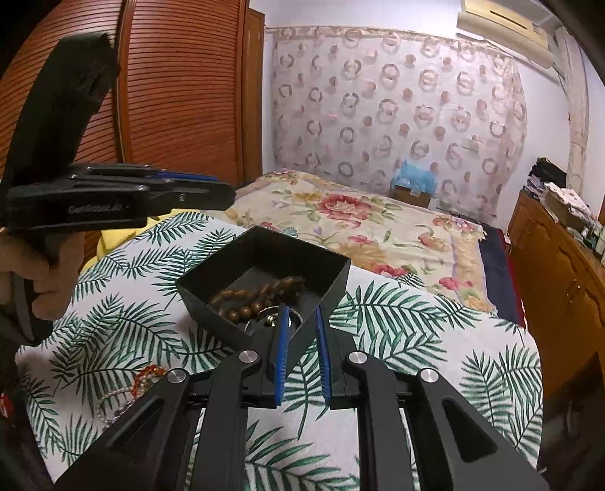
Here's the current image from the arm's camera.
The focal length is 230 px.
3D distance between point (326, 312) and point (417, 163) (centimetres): 191.2
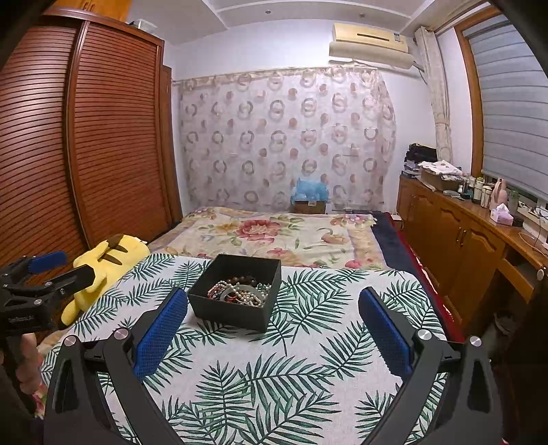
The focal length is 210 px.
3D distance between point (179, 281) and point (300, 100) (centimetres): 202.9
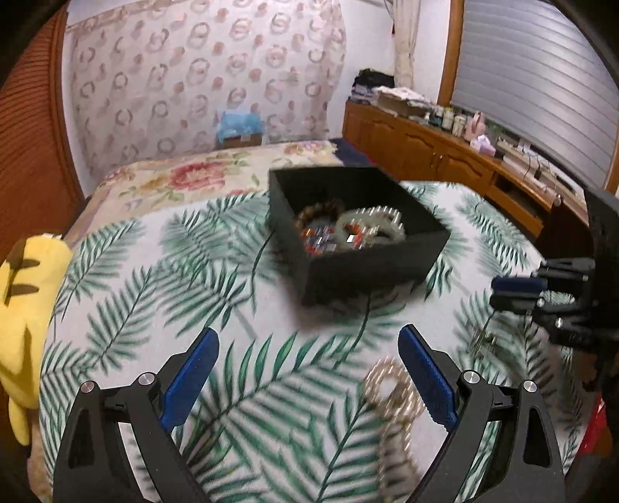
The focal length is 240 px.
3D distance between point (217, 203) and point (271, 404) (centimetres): 22.9
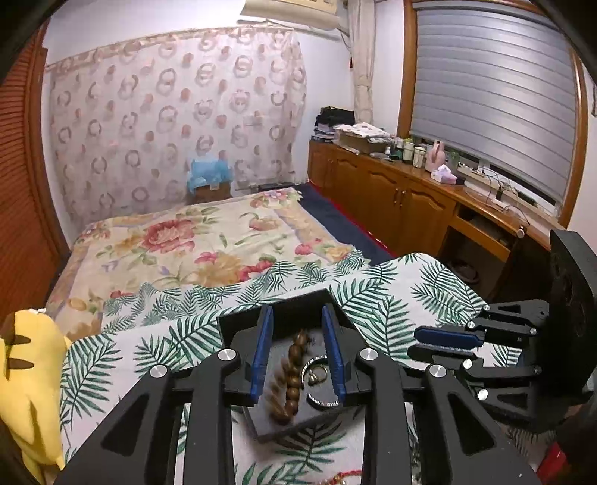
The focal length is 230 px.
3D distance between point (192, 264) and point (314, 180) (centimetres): 168.5
